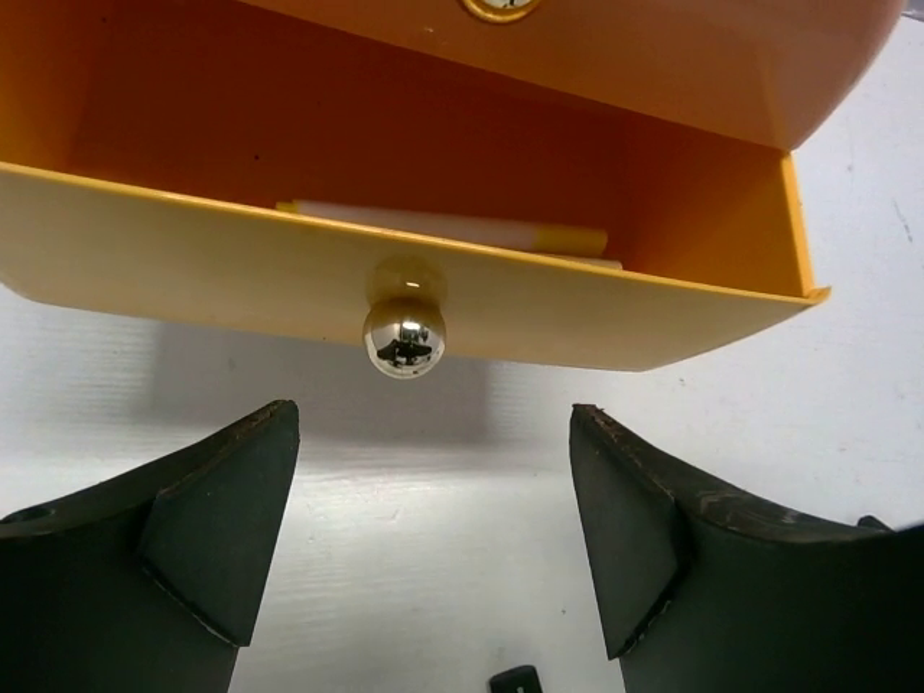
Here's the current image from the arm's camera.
- The open yellow drawer at pixel (607, 311): nearer than 34 millimeters to the end effector's fingertips?
(1) Yes
(2) No
- (2)
